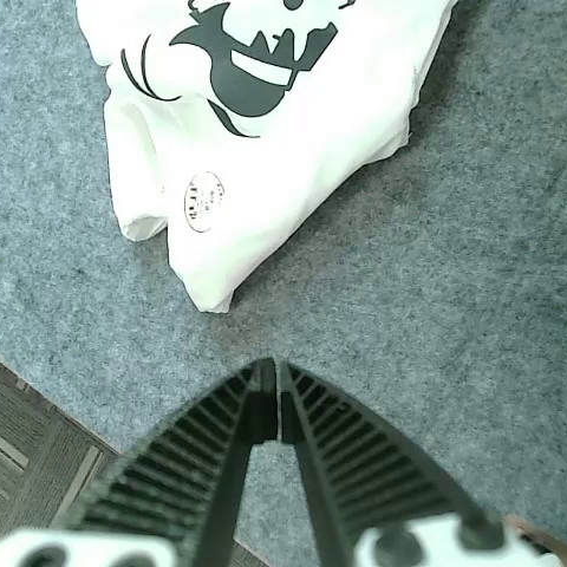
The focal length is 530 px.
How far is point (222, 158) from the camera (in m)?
0.224
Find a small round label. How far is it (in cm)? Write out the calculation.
Location: (203, 197)
Edges: (193, 230), (212, 172)
Apparent span = √((212 - 193)² + (230 - 172)²) = 61 px
Actual span ≈ 2.5 cm
Distance = focal length × actual span / apparent span = 530 × 2.5 / 61 = 21.7 cm
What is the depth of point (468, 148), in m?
0.226
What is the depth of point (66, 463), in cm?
73.7
